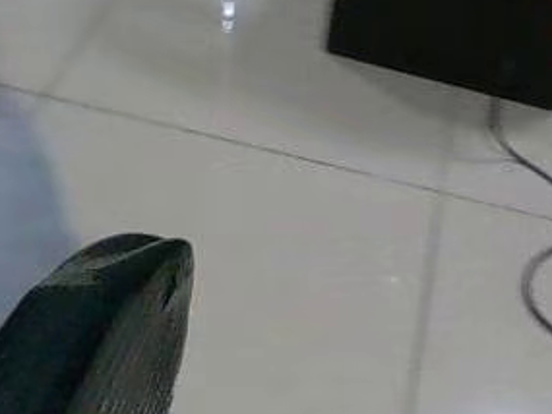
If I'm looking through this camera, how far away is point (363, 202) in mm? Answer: 1015 mm
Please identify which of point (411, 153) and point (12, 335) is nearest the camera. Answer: point (12, 335)
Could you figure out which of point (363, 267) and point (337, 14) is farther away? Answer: point (337, 14)
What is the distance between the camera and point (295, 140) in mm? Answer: 1072 mm
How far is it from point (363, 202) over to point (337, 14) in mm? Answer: 296 mm
